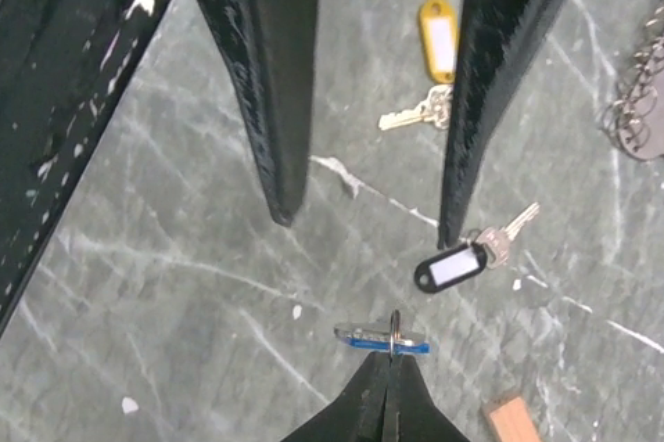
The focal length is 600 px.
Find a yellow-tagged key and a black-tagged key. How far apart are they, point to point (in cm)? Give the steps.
Yellow-tagged key: at (437, 15), depth ≈ 35.1 cm
Black-tagged key: at (456, 265), depth ≈ 37.7 cm
Gap in the image plane ≈ 14.6 cm
Depth gap = 37.7 - 35.1 = 2.6 cm
Total distance = √(gap in the image plane² + depth gap²) = √(14.6² + 2.6²) = 14.8 cm
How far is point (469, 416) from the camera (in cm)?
39.9
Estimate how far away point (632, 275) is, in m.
0.42
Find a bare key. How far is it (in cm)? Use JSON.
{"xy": [498, 239], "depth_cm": 38.5}
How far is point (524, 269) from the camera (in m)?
0.40
